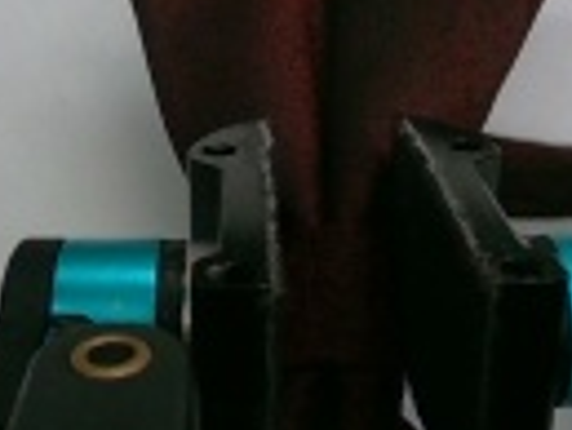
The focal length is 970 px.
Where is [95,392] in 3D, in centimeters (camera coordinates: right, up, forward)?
(-1.2, -1.1, 6.1)

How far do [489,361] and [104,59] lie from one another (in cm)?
9.8

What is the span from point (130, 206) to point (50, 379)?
78 millimetres

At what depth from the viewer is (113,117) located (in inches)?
5.77

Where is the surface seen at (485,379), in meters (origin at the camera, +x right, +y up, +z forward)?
(0.015, -0.012, 0.073)

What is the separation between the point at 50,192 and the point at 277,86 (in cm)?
5.0

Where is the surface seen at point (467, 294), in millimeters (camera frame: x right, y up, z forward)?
(14, -6, 75)

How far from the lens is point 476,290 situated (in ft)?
0.241

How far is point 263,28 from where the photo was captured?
4.31 inches

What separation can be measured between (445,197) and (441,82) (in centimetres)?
2.7

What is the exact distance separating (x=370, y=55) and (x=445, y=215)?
0.105 feet

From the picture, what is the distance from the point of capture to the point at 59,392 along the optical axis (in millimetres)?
61

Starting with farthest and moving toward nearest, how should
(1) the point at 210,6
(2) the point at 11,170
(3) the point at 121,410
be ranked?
(2) the point at 11,170 > (1) the point at 210,6 > (3) the point at 121,410

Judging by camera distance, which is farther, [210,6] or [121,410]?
[210,6]

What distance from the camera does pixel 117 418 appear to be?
59 millimetres

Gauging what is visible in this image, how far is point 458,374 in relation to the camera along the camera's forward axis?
0.077 metres

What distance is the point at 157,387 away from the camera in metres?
0.062

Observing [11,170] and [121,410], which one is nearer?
[121,410]

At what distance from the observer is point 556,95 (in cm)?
14.4

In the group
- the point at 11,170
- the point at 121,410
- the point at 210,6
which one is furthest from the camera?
the point at 11,170

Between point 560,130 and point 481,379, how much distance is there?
77 millimetres

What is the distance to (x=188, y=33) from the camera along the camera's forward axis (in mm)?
110
